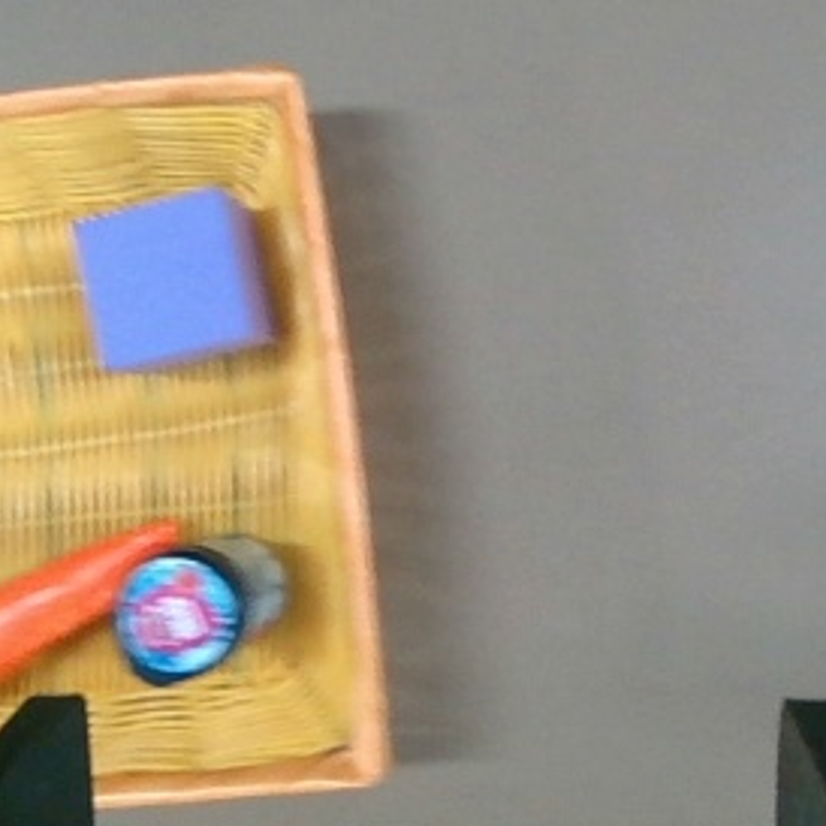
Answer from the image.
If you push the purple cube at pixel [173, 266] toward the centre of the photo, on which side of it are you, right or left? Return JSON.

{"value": "left"}

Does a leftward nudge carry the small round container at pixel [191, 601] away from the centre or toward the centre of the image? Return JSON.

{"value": "away from the centre"}

